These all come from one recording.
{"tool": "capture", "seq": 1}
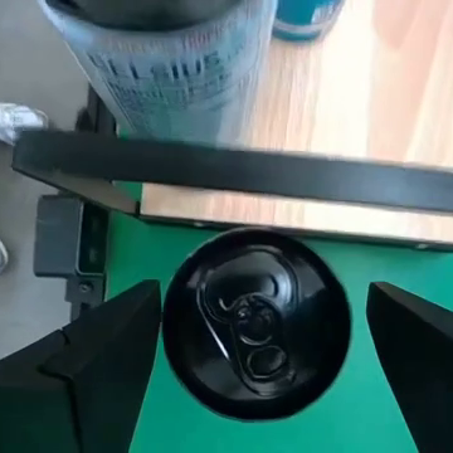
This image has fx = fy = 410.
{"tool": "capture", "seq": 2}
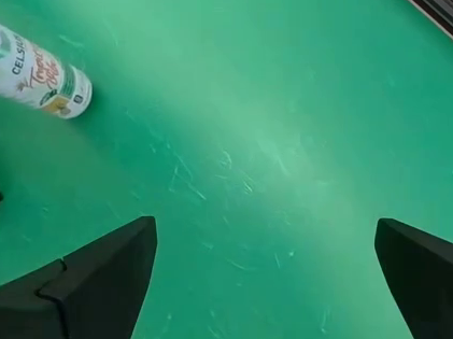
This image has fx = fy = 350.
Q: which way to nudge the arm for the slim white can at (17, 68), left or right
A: left
